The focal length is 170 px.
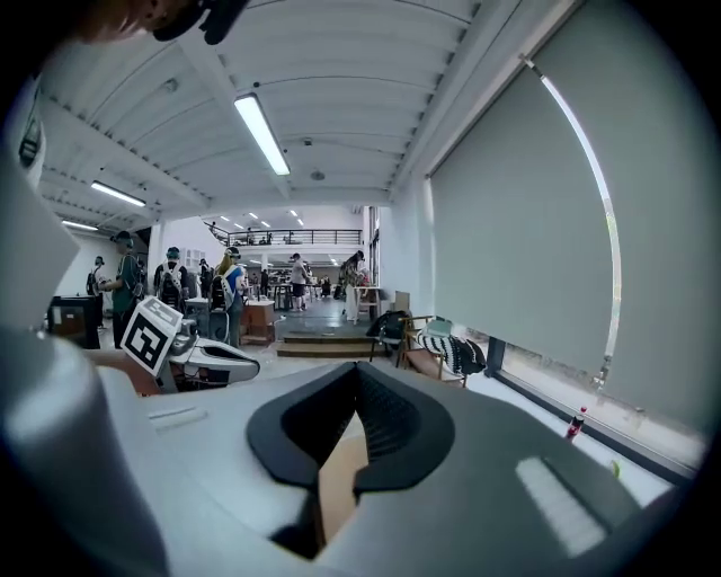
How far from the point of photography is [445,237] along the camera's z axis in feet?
5.803

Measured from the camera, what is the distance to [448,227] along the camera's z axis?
66.43 inches

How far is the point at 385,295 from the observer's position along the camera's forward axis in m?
3.640

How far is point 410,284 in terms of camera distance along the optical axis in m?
2.358

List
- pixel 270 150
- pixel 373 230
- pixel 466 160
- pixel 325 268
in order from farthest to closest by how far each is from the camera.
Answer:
pixel 325 268
pixel 373 230
pixel 270 150
pixel 466 160

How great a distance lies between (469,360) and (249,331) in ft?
11.183

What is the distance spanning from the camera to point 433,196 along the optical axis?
1.959 metres

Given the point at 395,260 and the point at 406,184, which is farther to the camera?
the point at 395,260

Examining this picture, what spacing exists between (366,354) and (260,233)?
14.341 ft

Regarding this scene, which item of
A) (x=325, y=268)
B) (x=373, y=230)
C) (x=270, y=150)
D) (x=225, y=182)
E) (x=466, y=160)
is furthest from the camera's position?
(x=325, y=268)

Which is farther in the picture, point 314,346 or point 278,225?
point 278,225

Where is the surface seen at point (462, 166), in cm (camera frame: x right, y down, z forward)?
(98.9, -115.0, 131.2)

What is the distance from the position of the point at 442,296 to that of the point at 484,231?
3.003 feet

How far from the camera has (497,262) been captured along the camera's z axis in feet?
3.496

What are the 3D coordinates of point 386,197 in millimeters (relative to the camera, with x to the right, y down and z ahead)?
(513, -1692, 3091)

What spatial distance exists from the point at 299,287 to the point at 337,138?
12.160 ft

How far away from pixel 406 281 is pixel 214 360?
98.53 inches

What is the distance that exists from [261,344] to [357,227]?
3780mm

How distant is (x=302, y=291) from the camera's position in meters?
4.591

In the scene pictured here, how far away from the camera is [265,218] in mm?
4257

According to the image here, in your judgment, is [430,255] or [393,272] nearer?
[430,255]

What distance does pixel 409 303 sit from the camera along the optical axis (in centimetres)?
240.4

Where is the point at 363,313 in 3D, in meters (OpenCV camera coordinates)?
(0.062, 0.687, 3.916)
